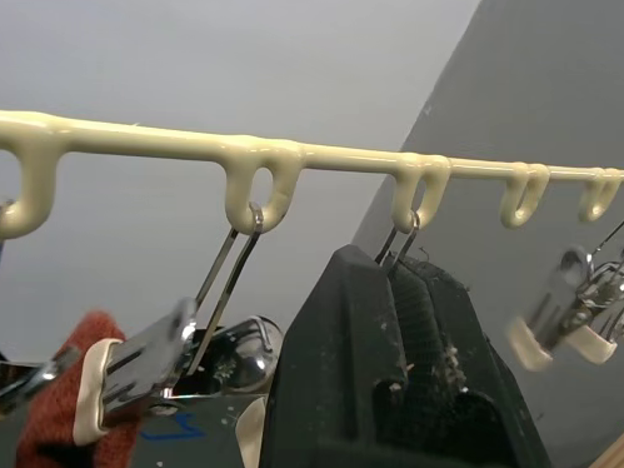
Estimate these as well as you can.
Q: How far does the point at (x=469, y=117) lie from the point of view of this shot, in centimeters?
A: 91.8 cm.
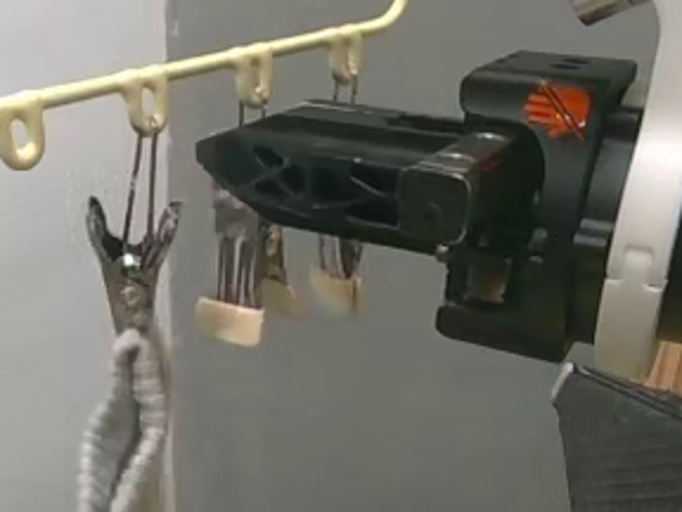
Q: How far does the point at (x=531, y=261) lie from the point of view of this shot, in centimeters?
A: 19.6 cm.
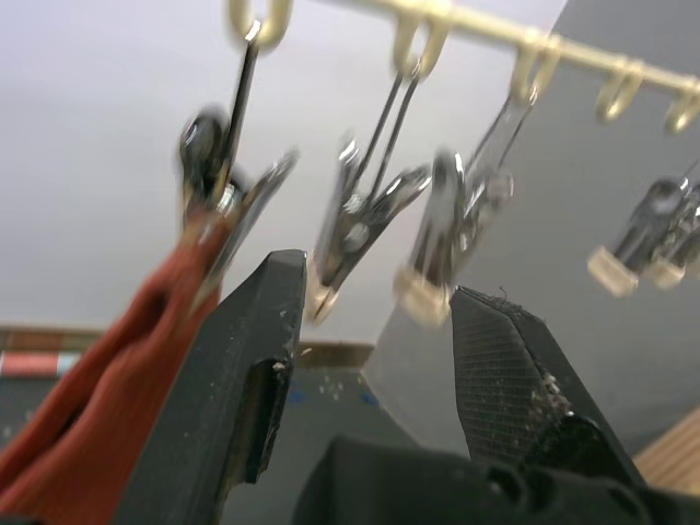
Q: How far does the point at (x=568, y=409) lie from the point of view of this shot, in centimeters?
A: 6.3 cm.
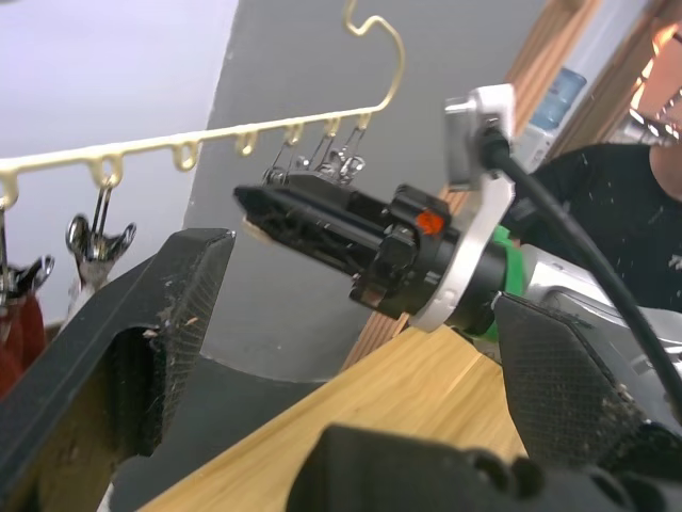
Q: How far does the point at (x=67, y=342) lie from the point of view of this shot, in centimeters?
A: 6.2 cm.
